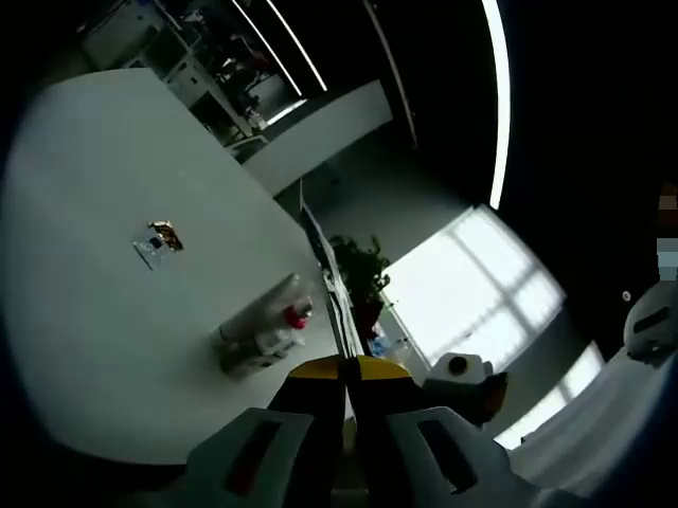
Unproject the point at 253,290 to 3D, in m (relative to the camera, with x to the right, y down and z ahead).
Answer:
(-0.212, 0.087, 0.495)

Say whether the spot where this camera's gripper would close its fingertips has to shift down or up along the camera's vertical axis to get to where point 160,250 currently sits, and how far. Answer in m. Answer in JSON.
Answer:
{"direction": "up", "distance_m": 0.056}

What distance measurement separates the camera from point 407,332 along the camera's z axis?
2267mm

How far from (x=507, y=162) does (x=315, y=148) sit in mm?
2394

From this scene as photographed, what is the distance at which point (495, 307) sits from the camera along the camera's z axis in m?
1.98

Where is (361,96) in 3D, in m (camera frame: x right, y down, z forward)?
(0.247, -2.123, 2.491)

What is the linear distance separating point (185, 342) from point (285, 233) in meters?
0.87

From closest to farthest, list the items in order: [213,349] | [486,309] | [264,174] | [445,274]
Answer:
[213,349] → [486,309] → [445,274] → [264,174]

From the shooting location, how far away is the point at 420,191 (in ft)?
9.71

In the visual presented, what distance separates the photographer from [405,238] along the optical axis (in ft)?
9.03

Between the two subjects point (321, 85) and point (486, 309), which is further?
point (321, 85)

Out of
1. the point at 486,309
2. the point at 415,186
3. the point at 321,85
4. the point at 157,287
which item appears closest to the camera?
the point at 157,287

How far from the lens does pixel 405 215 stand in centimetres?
288.5

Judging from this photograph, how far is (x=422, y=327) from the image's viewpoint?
2248 millimetres

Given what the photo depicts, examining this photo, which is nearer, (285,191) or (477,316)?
(477,316)

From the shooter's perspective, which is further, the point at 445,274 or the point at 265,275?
the point at 445,274

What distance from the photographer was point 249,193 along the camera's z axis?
92.2 cm

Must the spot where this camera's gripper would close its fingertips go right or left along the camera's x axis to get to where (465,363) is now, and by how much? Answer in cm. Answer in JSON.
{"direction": "right", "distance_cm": 15.5}

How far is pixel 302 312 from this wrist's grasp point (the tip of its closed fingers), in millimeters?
196

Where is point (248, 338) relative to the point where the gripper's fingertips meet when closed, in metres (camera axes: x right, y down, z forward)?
(-0.126, 0.064, 0.145)

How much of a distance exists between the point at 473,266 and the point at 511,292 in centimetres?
57.1

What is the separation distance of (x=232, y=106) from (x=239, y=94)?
52.8 cm

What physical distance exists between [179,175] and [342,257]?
815mm

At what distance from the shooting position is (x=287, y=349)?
0.928 ft

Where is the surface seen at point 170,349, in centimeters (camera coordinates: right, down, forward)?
(-21.7, 12.1, 19.9)

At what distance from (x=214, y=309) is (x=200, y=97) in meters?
2.29

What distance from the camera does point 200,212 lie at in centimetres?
46.1
